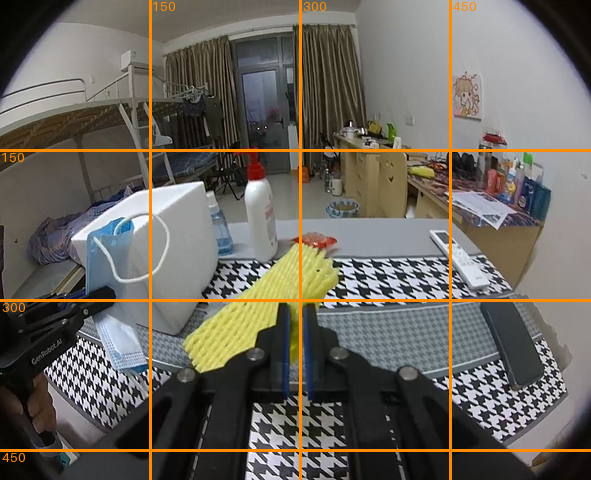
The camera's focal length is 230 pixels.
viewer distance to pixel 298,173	127.9 in
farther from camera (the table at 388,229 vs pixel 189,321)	the table at 388,229
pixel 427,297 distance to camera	11.8 in
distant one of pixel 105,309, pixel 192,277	pixel 192,277
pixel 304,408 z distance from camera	7.4 in
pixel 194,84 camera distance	108.8 in
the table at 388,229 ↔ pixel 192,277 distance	16.1 in
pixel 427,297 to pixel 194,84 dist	167.2 in
